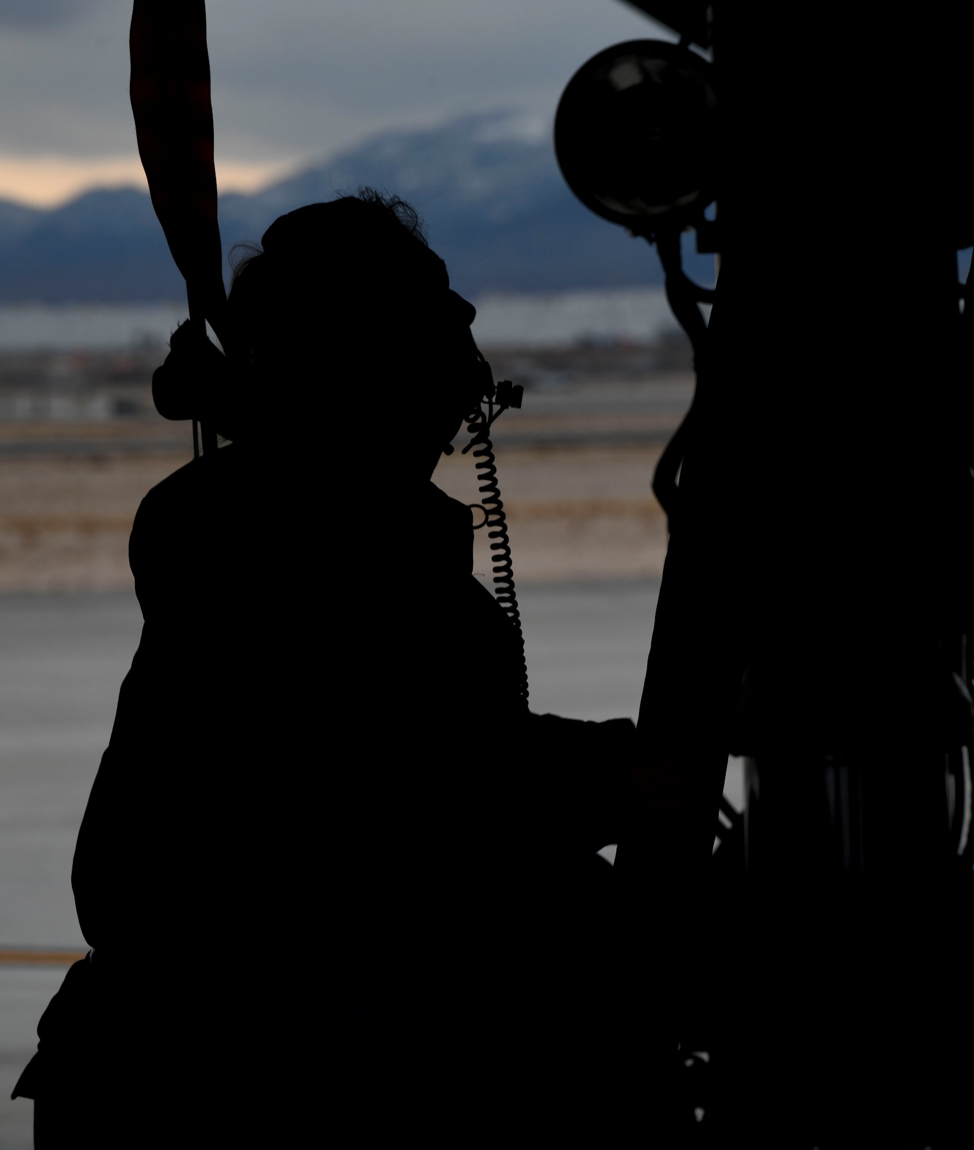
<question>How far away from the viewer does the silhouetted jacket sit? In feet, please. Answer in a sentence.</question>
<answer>The distance between the lens and the silhouetted jacket is 6.2 ft.</answer>
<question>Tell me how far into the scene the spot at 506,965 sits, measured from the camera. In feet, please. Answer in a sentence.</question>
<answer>The distance between the lens and the spot at 506,965 is 6.6 ft.</answer>
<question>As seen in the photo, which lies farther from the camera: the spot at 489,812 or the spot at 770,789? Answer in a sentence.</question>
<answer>Of the spot at 489,812 and the spot at 770,789, the one with the larger depth is the spot at 770,789.</answer>
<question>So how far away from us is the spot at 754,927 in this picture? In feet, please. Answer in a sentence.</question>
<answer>Relative to the camera, the spot at 754,927 sits at a depth of 8.7 ft.</answer>
